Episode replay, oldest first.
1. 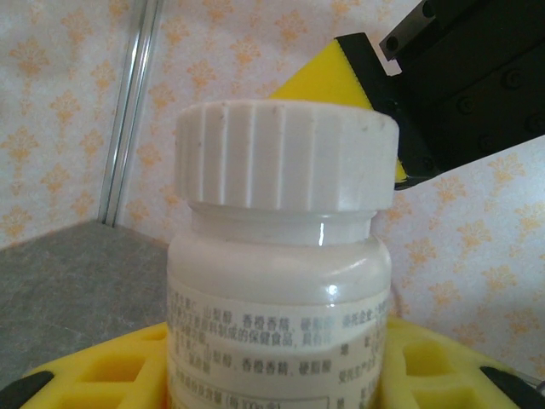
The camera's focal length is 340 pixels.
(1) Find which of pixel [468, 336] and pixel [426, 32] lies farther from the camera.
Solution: pixel [468, 336]
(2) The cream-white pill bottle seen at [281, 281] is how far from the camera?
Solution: 4.6 centimetres
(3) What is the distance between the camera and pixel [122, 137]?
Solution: 67.3 centimetres
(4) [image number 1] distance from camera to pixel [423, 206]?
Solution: 59.8 centimetres
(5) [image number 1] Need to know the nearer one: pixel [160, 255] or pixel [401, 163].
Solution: pixel [401, 163]
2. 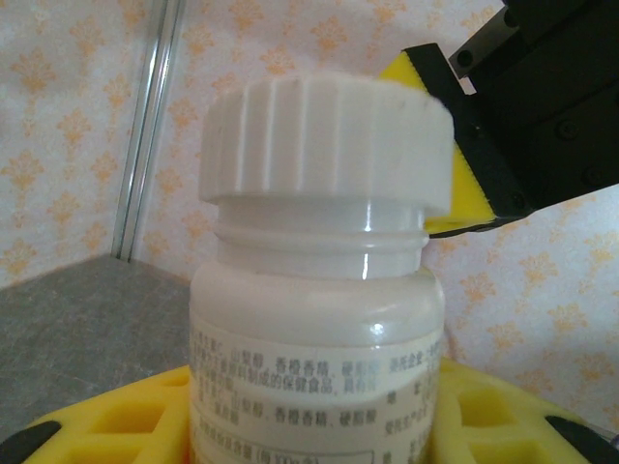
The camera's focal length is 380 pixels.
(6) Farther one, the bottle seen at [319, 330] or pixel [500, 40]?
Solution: pixel [500, 40]
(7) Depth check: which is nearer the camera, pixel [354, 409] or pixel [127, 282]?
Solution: pixel [354, 409]
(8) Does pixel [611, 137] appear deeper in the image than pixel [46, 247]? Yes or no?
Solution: no
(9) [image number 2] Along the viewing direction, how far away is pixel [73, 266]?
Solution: 61.8 centimetres
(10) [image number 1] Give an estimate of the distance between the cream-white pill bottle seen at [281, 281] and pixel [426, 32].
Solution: 12.5 centimetres
